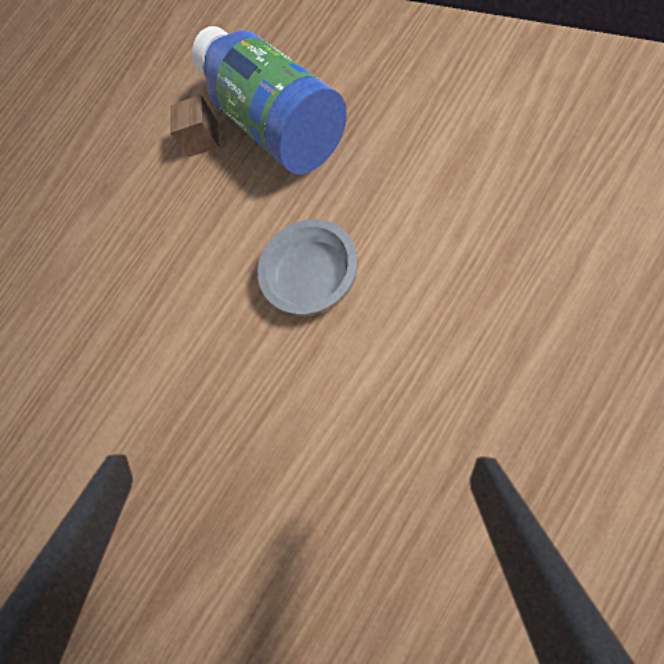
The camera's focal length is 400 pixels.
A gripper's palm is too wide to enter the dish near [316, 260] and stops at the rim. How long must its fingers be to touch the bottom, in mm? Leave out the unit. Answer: 11
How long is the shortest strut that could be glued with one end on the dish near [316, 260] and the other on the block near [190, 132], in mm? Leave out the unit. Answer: 96
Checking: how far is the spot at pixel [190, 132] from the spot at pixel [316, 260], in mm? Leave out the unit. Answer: 126
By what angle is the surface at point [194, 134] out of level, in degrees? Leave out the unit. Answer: 90
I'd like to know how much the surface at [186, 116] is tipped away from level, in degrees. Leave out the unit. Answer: 0
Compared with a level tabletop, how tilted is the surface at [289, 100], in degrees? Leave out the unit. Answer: 9
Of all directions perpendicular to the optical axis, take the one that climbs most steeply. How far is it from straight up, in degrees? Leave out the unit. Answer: 70
